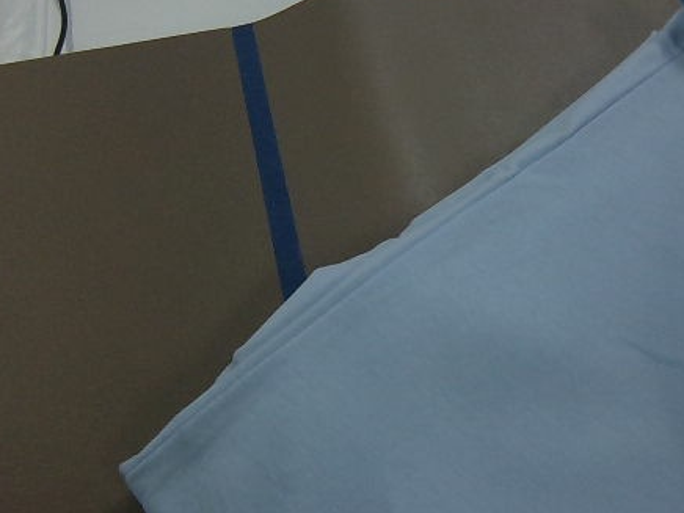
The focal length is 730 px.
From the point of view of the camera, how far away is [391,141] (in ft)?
1.005

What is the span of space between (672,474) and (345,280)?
12.6cm

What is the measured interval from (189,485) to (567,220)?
0.166 m

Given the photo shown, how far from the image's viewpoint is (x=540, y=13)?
342 mm

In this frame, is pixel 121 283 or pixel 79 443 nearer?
pixel 79 443

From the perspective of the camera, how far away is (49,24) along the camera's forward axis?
1.629 feet

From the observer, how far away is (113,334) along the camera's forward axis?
0.269 meters

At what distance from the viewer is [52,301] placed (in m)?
0.277

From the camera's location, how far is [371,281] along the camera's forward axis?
0.853ft

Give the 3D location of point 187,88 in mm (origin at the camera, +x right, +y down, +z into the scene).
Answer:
(-69, -75, 326)

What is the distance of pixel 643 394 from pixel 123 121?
0.235 meters

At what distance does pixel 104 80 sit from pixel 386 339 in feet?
0.593

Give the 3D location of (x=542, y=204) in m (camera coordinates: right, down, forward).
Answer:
(0.077, -0.020, 0.280)

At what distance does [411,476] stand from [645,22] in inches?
9.51

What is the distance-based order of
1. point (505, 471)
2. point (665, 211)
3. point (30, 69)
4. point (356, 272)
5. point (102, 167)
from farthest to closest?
point (30, 69)
point (102, 167)
point (665, 211)
point (356, 272)
point (505, 471)

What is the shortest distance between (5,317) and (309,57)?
0.550 ft

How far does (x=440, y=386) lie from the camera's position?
246 mm

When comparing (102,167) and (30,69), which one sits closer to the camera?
(102,167)

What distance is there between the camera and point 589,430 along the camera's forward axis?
0.797 feet

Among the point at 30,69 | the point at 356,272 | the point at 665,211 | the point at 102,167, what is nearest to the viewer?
the point at 356,272

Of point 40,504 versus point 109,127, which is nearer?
point 40,504

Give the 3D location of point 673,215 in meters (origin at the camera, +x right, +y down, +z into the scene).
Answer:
(0.131, -0.016, 0.284)

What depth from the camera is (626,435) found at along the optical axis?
9.52 inches
